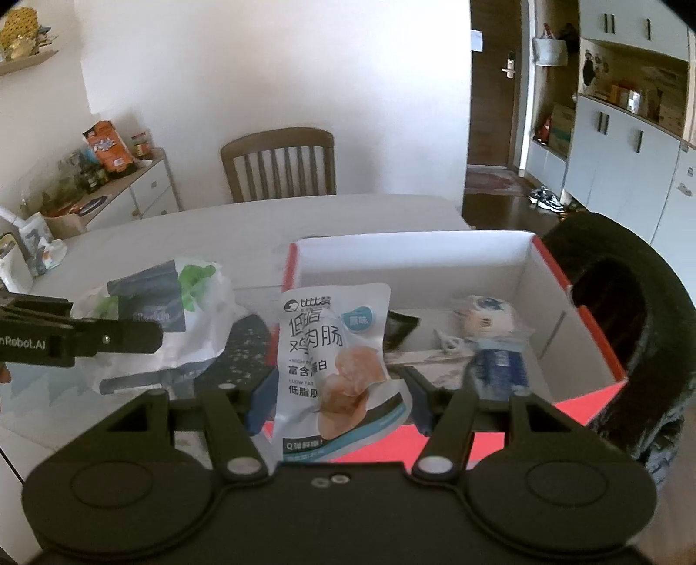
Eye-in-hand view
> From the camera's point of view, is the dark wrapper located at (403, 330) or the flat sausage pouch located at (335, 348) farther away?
I think the dark wrapper.
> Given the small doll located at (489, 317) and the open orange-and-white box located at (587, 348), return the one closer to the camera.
The open orange-and-white box, it seems.
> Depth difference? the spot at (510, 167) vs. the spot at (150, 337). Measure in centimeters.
Roughly 258.3 cm farther from the camera.
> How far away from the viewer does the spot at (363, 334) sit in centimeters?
Around 16.2 cm.
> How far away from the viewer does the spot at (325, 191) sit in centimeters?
Maybe 125.9 cm.
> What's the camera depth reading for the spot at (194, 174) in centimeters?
The spot at (194, 174) sits about 123.5 cm away.
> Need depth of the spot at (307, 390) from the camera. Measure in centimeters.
Depth: 14.4 cm.
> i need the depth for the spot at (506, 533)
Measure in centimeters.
3.5 cm or so.
